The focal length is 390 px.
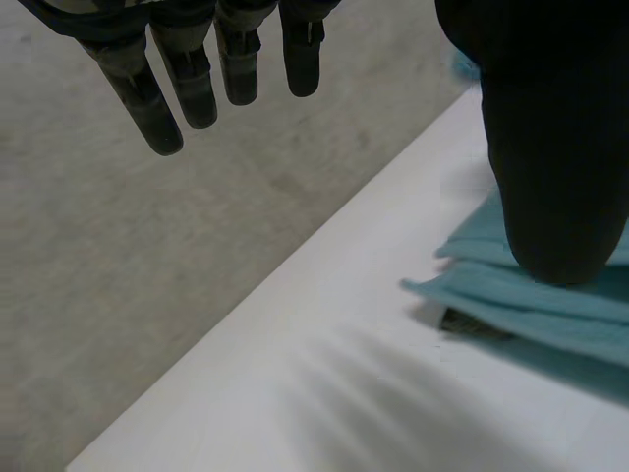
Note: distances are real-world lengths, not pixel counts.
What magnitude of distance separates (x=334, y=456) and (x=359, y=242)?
0.32 m

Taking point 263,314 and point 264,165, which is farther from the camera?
point 264,165

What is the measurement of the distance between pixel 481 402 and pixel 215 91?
0.58 m

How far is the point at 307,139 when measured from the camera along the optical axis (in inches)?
27.54

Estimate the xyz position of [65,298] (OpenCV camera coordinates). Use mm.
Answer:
(-366, 87, 561)

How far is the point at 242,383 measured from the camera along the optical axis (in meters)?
0.43

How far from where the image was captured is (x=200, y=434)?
39.6cm

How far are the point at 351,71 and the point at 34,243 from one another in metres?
0.60

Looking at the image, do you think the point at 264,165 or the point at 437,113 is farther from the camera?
the point at 437,113

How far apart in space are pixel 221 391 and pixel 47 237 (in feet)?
1.14

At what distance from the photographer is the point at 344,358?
34.5cm

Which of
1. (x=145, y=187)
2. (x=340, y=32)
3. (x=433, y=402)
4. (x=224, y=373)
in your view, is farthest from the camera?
(x=340, y=32)

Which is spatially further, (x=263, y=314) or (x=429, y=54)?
(x=429, y=54)

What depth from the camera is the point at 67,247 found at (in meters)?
0.56

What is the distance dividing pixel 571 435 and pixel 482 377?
5.8 cm

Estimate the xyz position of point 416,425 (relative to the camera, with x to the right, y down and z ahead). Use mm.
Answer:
(67, 124, 256)

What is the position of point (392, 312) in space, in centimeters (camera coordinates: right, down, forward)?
(7.2, 6.8, 36.1)

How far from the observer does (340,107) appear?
0.72 metres

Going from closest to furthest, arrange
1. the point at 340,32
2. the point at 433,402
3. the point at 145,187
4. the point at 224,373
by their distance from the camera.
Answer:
the point at 433,402 → the point at 224,373 → the point at 145,187 → the point at 340,32

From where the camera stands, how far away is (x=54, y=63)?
54.1 cm

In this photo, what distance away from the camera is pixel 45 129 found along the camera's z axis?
54.1cm

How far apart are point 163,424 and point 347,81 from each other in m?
0.64

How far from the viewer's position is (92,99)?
562mm
